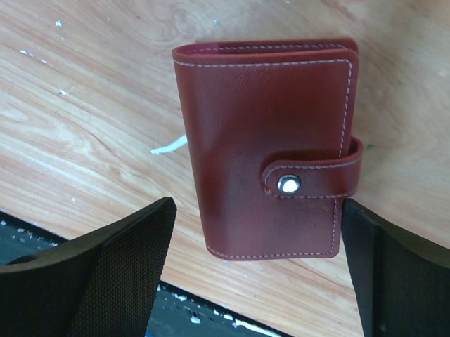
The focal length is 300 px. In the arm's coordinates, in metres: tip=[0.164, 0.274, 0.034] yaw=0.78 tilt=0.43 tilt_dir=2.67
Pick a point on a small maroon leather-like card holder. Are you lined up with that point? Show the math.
Small maroon leather-like card holder: at (266, 90)
Going straight down, the gripper lands at: (257, 206)
Error right in the image ~ 0.007 m
Error up in the image ~ 0.059 m
Image right, in the arm's axes = (cos(yaw), sin(yaw)) = (cos(0.78), sin(0.78)) = (0.711, 0.703)
Image up, in the arm's axes = (-sin(yaw), cos(yaw)) = (-0.703, 0.711)
Move = error right * image right + error up * image up = 0.007 * (0.711, 0.703) + 0.059 * (-0.703, 0.711) = (-0.036, 0.047) m
Goal = tip + move = (0.164, 0.274) + (-0.036, 0.047) = (0.128, 0.321) m
Length of the move = sqrt((-0.036)**2 + 0.047**2) = 0.059 m
Lined up (within 0.02 m)? 0.059 >= 0.02, so no
